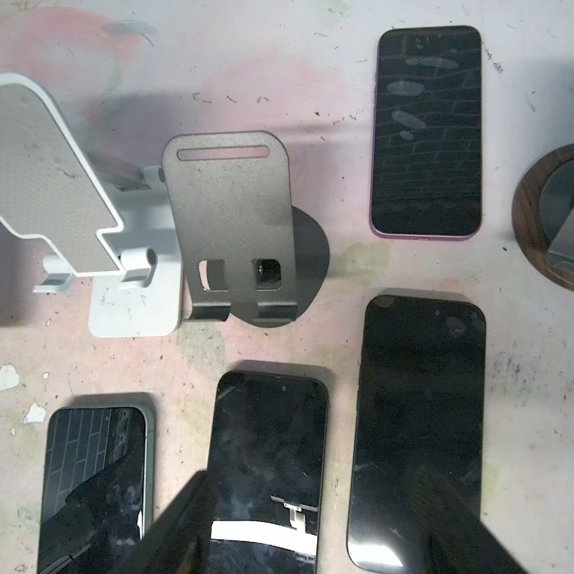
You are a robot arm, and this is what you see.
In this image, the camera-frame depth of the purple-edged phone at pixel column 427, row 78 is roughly 22.7 centimeters.
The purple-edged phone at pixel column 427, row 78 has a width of 7.0 centimeters.
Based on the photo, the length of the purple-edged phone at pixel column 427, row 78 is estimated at 14.7 centimeters.
